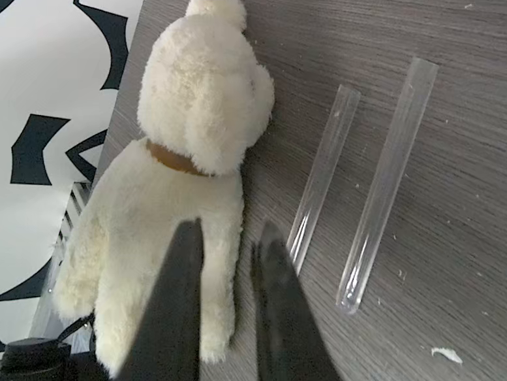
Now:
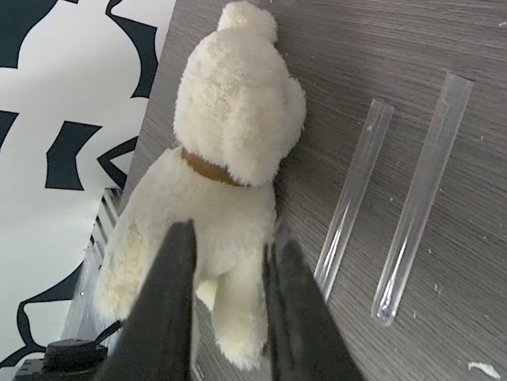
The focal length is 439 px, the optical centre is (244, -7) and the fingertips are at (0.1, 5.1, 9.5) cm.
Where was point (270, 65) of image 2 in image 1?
[236, 51]
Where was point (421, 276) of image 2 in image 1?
[386, 263]
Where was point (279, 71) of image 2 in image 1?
[246, 58]
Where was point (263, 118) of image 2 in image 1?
[228, 106]
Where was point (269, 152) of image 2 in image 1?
[234, 140]
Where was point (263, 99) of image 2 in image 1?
[228, 86]
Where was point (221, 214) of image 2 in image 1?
[185, 205]
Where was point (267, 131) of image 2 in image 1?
[232, 118]
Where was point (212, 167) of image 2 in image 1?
[176, 157]
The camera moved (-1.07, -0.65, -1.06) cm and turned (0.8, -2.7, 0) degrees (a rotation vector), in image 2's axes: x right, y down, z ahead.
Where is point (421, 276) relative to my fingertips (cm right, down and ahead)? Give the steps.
Same point in image 1: (386, 263)
Lens distortion: small, but non-square pixels can throw off triangulation
Depth ≈ 26.2 cm
Right of the camera ≈ 10.7 cm
Down from the camera ≈ 15.8 cm
From the fingertips = (right, down, depth) - fingertips = (10.7, 15.8, 26.2) - (0.1, 5.1, 9.5) = (10.6, 10.7, 16.7) cm
Would closing now pinch that exact spot? no
